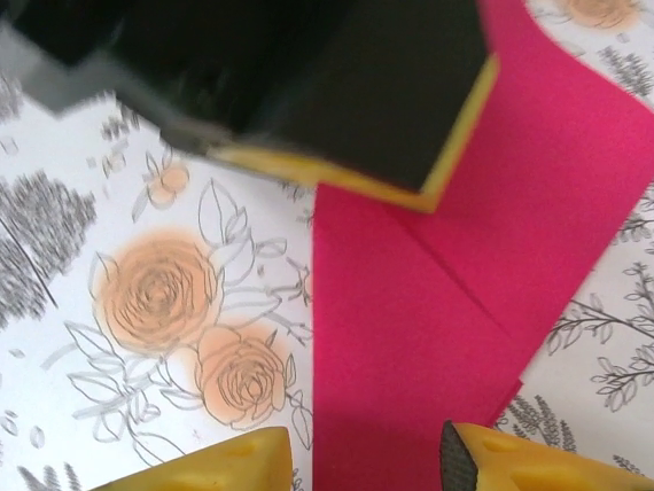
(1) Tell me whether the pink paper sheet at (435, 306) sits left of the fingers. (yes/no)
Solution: no
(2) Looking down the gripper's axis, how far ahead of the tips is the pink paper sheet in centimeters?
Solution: ~4.9 centimeters
